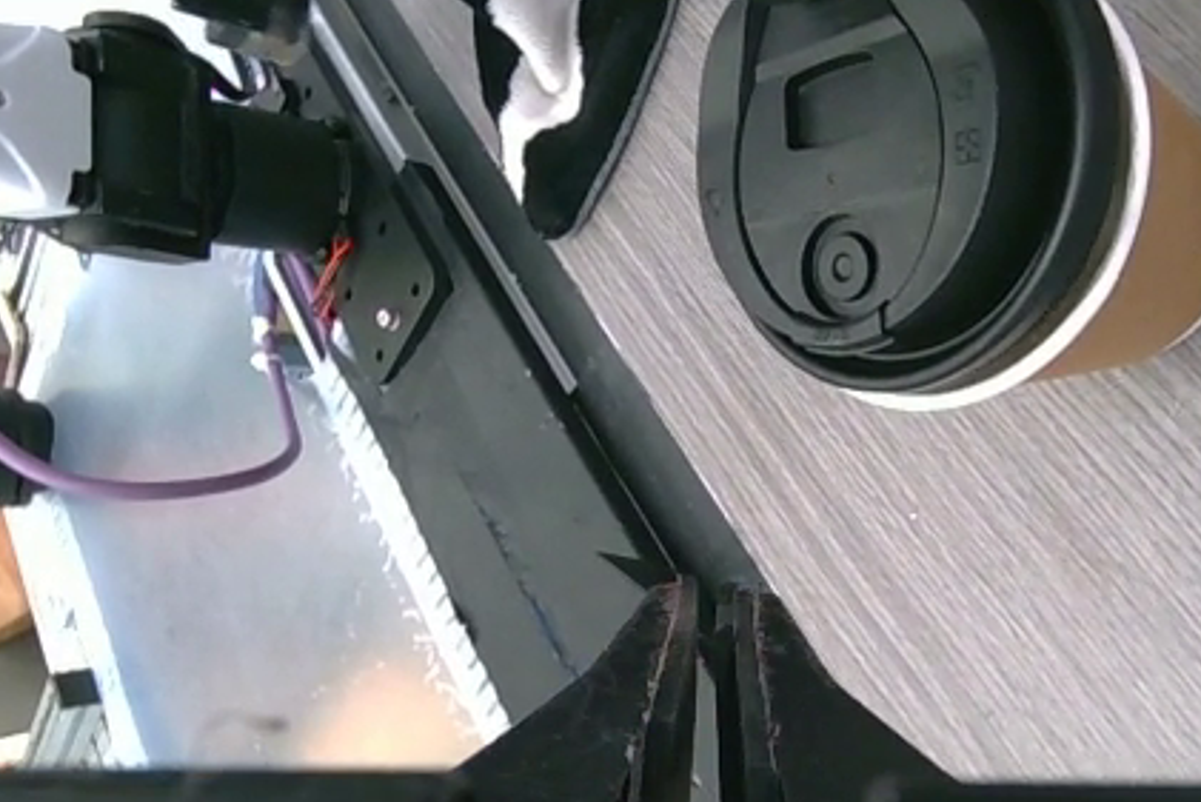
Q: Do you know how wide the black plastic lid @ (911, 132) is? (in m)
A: 0.080 m
